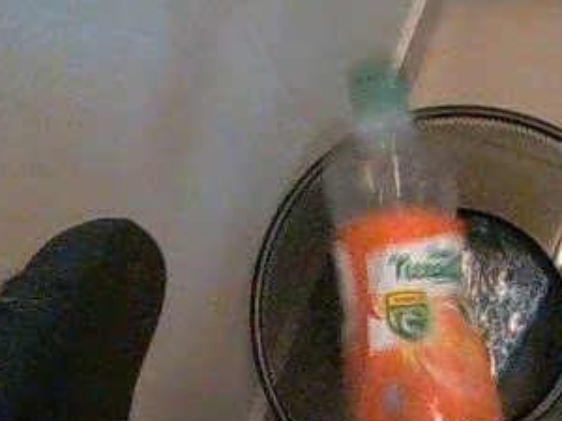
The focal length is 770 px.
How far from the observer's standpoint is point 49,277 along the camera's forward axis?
81 millimetres

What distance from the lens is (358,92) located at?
0.512 m

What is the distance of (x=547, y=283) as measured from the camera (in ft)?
1.997

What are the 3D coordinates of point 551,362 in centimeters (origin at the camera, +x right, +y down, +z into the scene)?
(21.5, 12.1, 60.1)

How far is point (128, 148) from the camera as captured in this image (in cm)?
31.0

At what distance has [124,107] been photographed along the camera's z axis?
0.298 m

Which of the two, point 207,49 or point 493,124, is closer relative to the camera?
point 207,49

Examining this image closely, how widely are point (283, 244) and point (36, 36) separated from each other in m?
0.275

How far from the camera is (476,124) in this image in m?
0.514

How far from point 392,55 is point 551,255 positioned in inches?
8.14

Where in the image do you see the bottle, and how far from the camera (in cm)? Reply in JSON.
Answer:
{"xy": [405, 322], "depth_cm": 38.7}

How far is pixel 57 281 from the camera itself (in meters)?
0.081

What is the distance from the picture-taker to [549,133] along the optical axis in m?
0.491

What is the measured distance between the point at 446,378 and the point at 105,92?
21.6 cm

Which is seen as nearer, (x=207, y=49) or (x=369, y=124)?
(x=207, y=49)

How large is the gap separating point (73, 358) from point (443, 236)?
0.350 metres

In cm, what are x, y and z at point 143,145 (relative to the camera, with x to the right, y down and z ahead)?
(-5.7, -2.7, 31.9)
